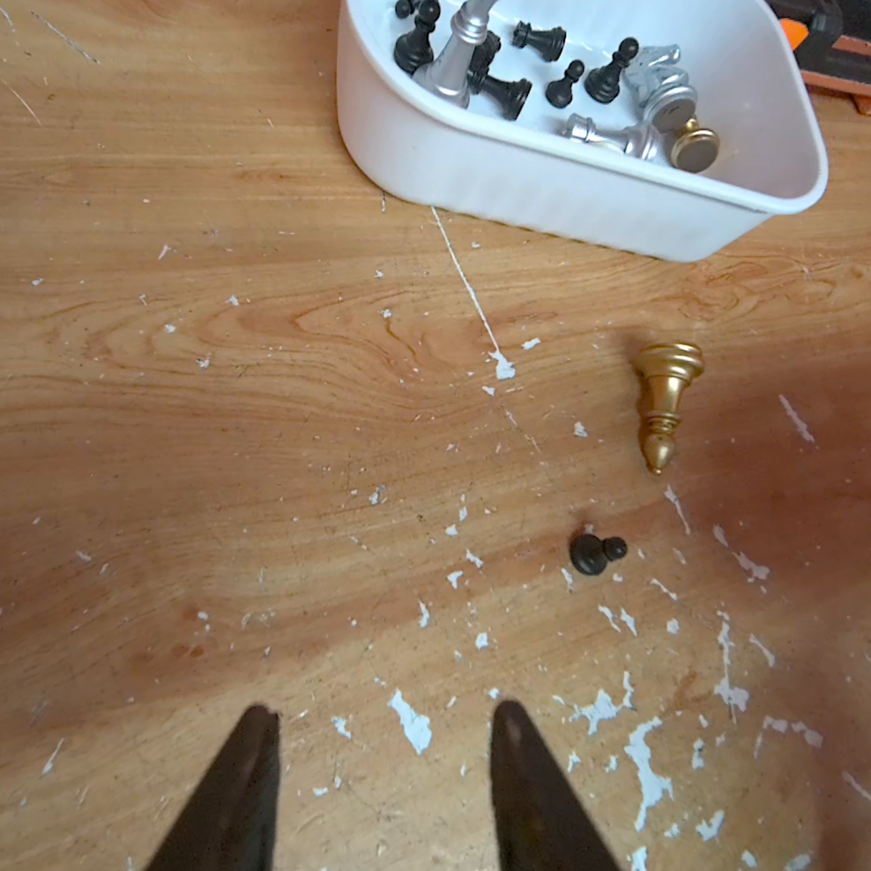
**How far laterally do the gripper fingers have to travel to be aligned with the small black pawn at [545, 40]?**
Should be 94 mm to the right.

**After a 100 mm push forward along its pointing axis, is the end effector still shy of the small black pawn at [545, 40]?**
yes

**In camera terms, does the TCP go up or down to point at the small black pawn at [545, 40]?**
Move the hand up.

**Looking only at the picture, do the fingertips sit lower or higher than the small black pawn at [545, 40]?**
In the picture, the fingertips appear lower than the small black pawn at [545, 40].

